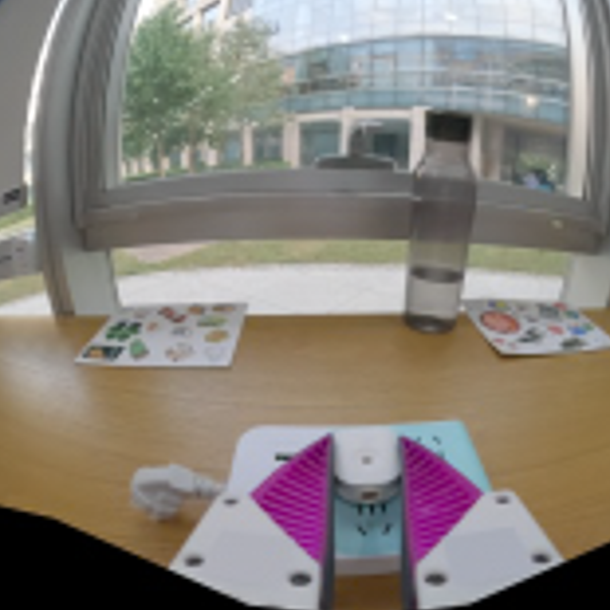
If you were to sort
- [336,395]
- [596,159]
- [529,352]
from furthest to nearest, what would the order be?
[596,159], [529,352], [336,395]

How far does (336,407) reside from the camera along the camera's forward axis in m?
0.282

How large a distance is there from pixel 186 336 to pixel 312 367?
6.43 inches

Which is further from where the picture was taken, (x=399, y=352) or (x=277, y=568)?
(x=399, y=352)

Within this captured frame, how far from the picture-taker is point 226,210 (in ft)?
1.503

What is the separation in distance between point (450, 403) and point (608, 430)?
0.161 meters

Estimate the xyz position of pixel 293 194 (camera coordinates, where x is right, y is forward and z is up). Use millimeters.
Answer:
(-19, 448, 148)

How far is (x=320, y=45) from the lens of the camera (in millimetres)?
400

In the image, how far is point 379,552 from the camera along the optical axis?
0.133m

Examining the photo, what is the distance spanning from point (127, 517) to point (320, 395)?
0.197 metres

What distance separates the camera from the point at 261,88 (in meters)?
0.435

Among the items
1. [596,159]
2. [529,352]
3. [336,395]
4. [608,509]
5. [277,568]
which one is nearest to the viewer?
[277,568]

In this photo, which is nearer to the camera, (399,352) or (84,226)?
(399,352)

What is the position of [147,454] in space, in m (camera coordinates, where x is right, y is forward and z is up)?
(-0.129, 0.232, -0.115)

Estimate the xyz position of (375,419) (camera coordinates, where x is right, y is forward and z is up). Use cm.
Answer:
(5.5, 26.5, -9.3)

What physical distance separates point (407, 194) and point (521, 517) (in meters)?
0.439

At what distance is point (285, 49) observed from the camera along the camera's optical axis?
40.5 centimetres

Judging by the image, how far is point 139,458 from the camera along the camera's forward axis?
0.228 metres

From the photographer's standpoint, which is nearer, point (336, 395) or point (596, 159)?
point (336, 395)

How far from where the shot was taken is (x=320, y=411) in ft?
0.914

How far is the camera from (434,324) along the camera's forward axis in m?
0.378

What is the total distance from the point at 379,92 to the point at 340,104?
2.41 inches

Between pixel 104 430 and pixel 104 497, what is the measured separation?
7.6 centimetres
